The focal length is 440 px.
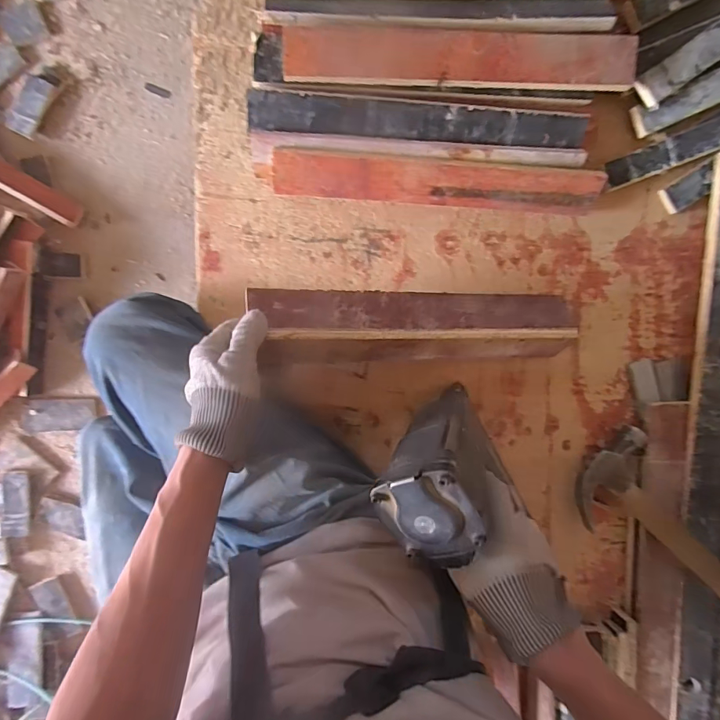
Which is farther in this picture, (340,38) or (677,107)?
(677,107)

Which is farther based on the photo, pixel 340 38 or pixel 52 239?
pixel 52 239

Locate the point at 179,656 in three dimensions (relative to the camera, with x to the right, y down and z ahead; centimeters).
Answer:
(-13.2, 21.6, 30.9)

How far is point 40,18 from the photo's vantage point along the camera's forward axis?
1026 millimetres

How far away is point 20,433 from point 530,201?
4.257 feet

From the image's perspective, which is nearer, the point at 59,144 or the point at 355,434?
the point at 355,434

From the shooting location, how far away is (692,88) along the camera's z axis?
526 mm

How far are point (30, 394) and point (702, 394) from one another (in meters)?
1.36

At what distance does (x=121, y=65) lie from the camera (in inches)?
42.11

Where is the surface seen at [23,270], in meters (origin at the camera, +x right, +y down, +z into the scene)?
(-0.811, -0.213, 1.027)

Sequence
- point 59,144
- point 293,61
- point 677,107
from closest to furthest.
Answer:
1. point 293,61
2. point 677,107
3. point 59,144

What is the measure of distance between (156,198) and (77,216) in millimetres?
202

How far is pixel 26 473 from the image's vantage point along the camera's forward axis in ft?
3.59

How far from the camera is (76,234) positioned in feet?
3.56

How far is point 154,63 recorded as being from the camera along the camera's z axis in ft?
3.56

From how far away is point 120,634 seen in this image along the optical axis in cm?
28.8

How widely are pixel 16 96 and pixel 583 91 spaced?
1244mm

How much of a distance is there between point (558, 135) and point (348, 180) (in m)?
0.24

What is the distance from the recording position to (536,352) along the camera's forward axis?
548 millimetres

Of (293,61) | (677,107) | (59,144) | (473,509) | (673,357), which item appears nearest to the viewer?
(473,509)

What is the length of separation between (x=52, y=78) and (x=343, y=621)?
1333 mm

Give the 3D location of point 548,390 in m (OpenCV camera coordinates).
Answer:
(0.240, 0.041, 0.574)

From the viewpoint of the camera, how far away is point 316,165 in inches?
19.35
